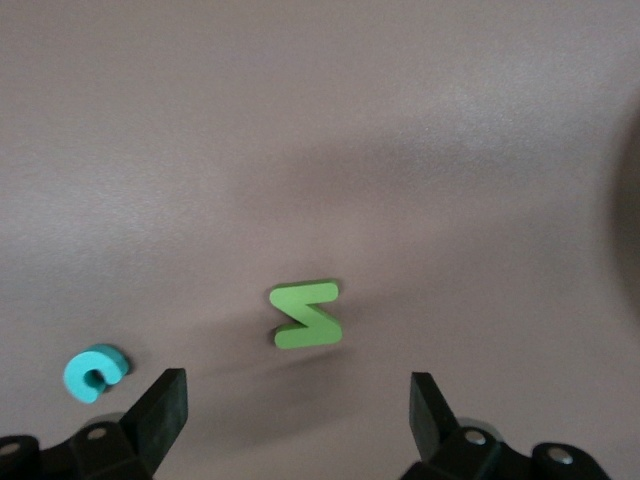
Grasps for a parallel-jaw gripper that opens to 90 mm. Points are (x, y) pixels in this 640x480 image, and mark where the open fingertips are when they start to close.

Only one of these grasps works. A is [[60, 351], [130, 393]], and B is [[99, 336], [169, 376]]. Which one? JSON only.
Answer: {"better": "A", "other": "slips"}

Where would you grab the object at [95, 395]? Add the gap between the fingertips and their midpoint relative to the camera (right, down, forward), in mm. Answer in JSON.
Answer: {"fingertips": [[59, 397], [135, 337]], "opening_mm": 47, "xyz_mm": [-107, 59, 183]}

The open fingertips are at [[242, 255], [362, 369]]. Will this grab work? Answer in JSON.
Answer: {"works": true}

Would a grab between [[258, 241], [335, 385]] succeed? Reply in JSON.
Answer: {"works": true}

